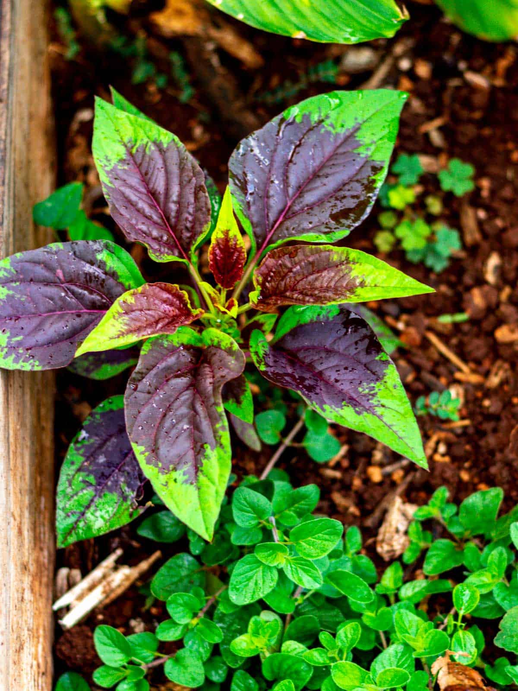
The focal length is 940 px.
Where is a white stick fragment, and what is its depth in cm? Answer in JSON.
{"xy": [102, 587], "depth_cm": 39.4}
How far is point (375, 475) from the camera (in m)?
0.42
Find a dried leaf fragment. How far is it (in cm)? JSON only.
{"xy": [395, 529], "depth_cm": 40.9}
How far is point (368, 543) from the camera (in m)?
0.41
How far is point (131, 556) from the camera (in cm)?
40.4
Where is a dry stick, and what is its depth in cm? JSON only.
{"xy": [282, 448], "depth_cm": 41.2}
